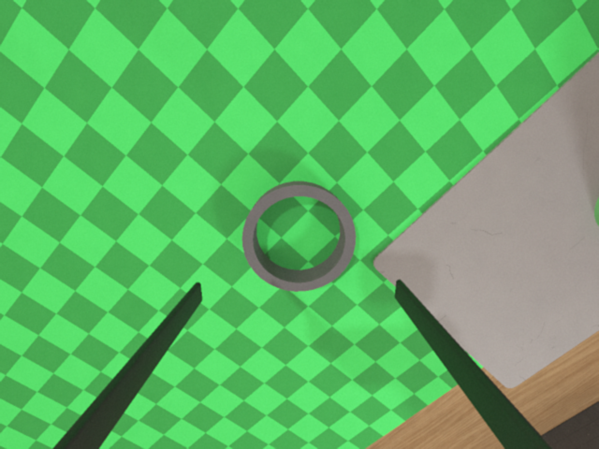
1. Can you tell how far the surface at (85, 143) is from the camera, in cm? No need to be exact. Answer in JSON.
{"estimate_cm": 20}
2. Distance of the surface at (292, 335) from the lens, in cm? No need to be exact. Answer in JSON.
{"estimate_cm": 26}
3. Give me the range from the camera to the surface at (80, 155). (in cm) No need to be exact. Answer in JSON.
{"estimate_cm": 20}
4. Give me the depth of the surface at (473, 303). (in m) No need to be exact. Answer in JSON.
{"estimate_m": 0.25}
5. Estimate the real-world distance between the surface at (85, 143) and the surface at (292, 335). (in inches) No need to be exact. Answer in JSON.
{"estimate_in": 10}
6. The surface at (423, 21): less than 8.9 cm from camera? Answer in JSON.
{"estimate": false}
